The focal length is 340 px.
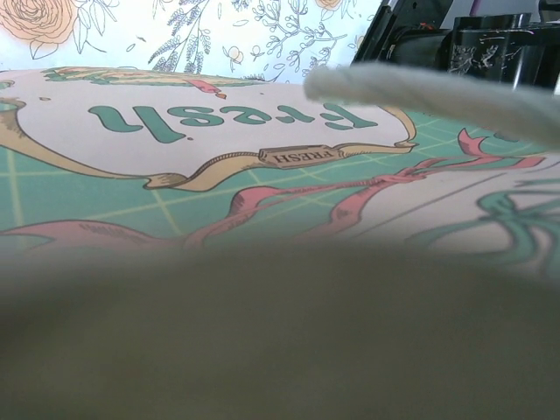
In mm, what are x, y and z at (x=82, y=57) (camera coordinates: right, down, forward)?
(-116, -95, 207)

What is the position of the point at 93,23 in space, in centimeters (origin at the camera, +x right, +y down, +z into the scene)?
(-10.9, -11.5, 20.4)

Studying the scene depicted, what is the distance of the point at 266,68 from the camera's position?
283 mm

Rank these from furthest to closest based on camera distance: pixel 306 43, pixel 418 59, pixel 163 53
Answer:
1. pixel 418 59
2. pixel 306 43
3. pixel 163 53

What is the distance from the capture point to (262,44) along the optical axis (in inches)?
10.75

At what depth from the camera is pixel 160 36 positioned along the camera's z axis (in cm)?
22.8

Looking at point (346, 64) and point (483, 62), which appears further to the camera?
point (346, 64)

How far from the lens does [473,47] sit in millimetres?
262

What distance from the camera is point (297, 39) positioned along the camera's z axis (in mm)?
289

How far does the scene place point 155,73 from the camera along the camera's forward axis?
228 millimetres

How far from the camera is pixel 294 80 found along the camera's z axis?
0.30 metres

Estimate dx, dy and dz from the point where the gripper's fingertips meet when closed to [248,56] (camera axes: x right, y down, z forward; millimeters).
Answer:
(-18, -142, 120)

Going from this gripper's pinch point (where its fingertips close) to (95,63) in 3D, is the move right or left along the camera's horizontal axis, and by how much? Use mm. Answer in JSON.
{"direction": "left", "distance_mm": 110}

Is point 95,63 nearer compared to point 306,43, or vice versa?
point 95,63

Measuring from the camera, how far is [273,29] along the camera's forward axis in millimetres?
273

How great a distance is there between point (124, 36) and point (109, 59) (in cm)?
1.8

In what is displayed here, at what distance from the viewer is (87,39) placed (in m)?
0.21

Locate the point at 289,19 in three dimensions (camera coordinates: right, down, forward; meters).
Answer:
(0.013, -0.158, 0.278)

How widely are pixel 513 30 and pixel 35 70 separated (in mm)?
318

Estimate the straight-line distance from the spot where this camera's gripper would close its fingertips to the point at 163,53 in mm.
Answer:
170

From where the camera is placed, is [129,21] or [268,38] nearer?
[129,21]

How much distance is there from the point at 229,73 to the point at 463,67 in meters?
0.19

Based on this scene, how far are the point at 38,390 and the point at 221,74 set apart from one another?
247 millimetres

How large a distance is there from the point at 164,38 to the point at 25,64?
83mm

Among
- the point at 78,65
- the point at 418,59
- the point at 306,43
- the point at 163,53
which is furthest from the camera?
the point at 418,59

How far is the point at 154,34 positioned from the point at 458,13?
0.36 meters
